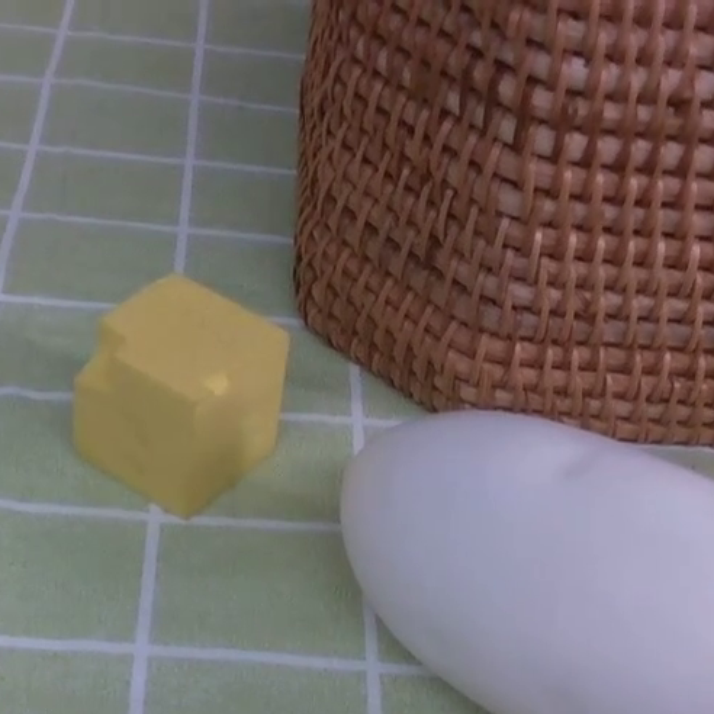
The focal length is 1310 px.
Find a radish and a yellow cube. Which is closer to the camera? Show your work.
Radish: at (616, 600), depth ≈ 21.6 cm
Yellow cube: at (176, 415), depth ≈ 27.0 cm
Comparison: 21.6 < 27.0
Closer: radish
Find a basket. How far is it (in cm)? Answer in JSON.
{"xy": [706, 222], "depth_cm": 27.6}
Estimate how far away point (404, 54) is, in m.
0.277
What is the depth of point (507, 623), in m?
0.224
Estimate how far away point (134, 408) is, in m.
0.277
